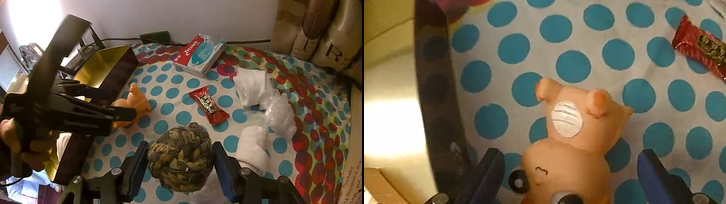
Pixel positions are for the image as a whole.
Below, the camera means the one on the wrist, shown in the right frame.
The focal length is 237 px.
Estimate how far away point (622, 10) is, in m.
0.177
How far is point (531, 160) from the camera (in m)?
0.110
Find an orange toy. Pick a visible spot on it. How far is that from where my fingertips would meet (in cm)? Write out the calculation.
Where the fingertips would meet: at (569, 148), depth ≈ 13.1 cm
Orange toy: at (570, 160), depth ≈ 10.5 cm
Ahead = object depth - fingertip depth = 10.5 - 13.1 = -2.6 cm
Right of the fingertips ≈ 0.1 cm
Down from the fingertips ≈ -0.1 cm
Distance = sqrt(ahead^2 + right^2 + down^2) = sqrt((-2.6)^2 + 0.1^2 + (-0.1)^2) = 2.6 cm
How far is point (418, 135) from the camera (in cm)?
14.4
